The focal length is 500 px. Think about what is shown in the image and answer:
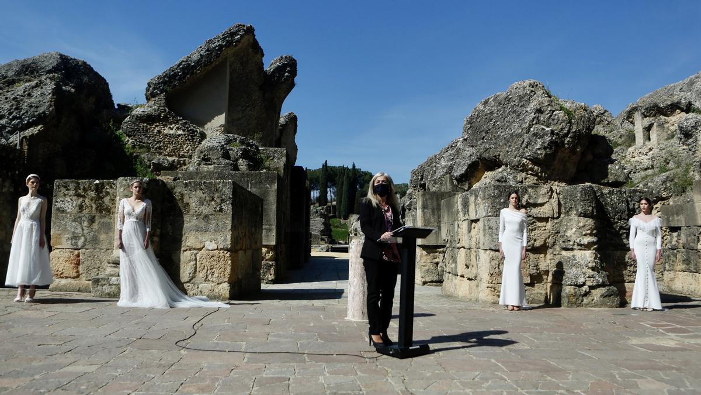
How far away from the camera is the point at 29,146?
60.1ft

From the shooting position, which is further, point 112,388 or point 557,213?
point 557,213

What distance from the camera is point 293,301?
7508 mm

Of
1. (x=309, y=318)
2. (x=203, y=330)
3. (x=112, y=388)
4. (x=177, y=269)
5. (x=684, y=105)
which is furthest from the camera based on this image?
(x=684, y=105)

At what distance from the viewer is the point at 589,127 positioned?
39.2 feet

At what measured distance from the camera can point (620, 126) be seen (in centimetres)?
2480

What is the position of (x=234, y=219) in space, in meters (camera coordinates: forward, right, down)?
(7.16, -1.67, 0.31)

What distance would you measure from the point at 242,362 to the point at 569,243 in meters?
5.39

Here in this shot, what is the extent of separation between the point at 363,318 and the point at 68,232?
4.89 metres

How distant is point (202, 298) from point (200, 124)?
624 inches

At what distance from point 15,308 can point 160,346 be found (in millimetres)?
2944

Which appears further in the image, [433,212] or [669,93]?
[669,93]

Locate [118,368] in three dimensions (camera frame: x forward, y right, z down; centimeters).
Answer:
(339, -158, 116)

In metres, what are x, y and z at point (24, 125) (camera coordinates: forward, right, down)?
(18.27, -12.00, -2.64)

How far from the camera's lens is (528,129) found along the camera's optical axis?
12.0 m

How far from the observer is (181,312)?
5812 mm

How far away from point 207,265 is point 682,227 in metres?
9.83

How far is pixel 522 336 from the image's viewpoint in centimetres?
484

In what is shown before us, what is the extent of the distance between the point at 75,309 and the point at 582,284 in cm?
662

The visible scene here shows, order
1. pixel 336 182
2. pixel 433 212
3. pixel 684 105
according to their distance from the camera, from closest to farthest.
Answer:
pixel 433 212 → pixel 684 105 → pixel 336 182

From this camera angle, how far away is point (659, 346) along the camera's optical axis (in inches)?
175

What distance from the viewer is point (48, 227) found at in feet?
37.8

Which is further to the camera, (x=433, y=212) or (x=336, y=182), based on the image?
(x=336, y=182)
